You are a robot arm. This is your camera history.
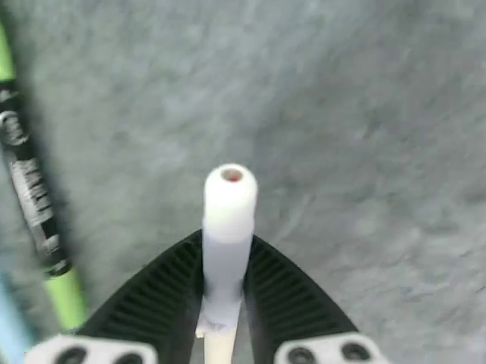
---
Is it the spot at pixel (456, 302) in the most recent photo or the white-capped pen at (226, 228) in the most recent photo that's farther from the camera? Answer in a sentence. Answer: Between the spot at pixel (456, 302) in the most recent photo and the white-capped pen at (226, 228) in the most recent photo, the object deeper in the scene is the spot at pixel (456, 302) in the most recent photo.
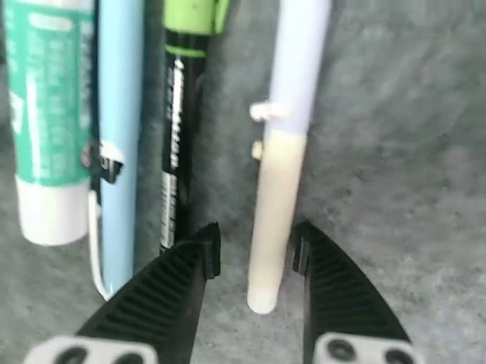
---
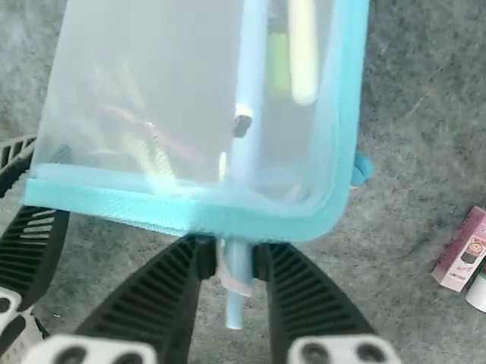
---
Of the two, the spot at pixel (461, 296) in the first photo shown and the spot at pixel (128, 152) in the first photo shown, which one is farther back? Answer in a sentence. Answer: Of the two, the spot at pixel (461, 296) in the first photo shown and the spot at pixel (128, 152) in the first photo shown, the farther is the spot at pixel (461, 296) in the first photo shown.
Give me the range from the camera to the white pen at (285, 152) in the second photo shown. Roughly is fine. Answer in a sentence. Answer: The white pen at (285, 152) in the second photo shown sits 101 mm from the camera.
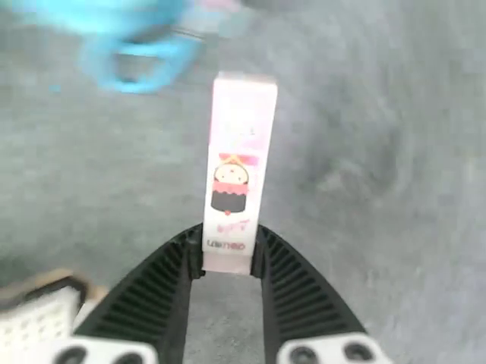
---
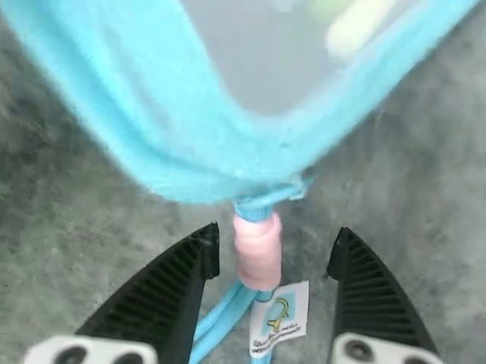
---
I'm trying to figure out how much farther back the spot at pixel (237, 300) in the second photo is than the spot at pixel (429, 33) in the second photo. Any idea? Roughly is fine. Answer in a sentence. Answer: Along the optical axis, the spot at pixel (237, 300) in the second photo is offset behind the spot at pixel (429, 33) in the second photo by 46 mm.
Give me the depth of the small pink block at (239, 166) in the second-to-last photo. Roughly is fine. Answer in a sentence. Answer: The camera is separated from the small pink block at (239, 166) in the second-to-last photo by 111 mm.
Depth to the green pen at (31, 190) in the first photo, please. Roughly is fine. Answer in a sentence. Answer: Measured from the camera, the green pen at (31, 190) in the first photo is 138 mm away.
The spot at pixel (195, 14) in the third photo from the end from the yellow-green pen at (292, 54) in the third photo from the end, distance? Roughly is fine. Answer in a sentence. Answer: The actual distance between the spot at pixel (195, 14) in the third photo from the end and the yellow-green pen at (292, 54) in the third photo from the end is close to 59 mm.
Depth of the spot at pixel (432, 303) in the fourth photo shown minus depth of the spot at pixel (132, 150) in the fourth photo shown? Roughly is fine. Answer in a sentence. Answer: Depth-wise, the spot at pixel (432, 303) in the fourth photo shown exceeds the spot at pixel (132, 150) in the fourth photo shown by 65 mm.
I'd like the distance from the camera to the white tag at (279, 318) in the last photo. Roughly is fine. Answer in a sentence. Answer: The white tag at (279, 318) in the last photo lies at roughly 155 mm from the camera.
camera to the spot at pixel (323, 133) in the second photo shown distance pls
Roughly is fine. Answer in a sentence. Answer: The camera sees the spot at pixel (323, 133) in the second photo shown at a depth of 109 mm.
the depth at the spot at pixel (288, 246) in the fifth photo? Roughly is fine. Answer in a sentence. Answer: Along the camera's viewing axis, the spot at pixel (288, 246) in the fifth photo is 154 mm out.
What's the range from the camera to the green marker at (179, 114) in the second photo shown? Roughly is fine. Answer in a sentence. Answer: Along the camera's viewing axis, the green marker at (179, 114) in the second photo shown is 96 mm out.
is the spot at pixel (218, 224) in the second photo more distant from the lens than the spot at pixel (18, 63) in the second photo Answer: Yes
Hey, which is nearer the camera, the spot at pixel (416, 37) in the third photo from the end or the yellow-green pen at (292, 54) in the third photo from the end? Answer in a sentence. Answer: Of the spot at pixel (416, 37) in the third photo from the end and the yellow-green pen at (292, 54) in the third photo from the end, the one in front from the camera's view is the yellow-green pen at (292, 54) in the third photo from the end.
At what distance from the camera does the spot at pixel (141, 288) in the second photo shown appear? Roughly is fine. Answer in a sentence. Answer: The z-distance from the camera to the spot at pixel (141, 288) in the second photo shown is 94 mm.
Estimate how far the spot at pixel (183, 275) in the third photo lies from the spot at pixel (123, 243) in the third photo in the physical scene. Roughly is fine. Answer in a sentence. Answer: The segment joining the spot at pixel (123, 243) in the third photo and the spot at pixel (183, 275) in the third photo has a length of 170 mm.
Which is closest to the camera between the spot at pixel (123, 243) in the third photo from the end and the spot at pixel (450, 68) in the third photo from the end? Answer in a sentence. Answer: Depth-wise, of the spot at pixel (123, 243) in the third photo from the end and the spot at pixel (450, 68) in the third photo from the end, the nearer is the spot at pixel (450, 68) in the third photo from the end.
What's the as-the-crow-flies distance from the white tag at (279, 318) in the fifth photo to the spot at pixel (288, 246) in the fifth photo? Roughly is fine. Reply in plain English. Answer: Straight-line distance, the white tag at (279, 318) in the fifth photo to the spot at pixel (288, 246) in the fifth photo: 33 mm.
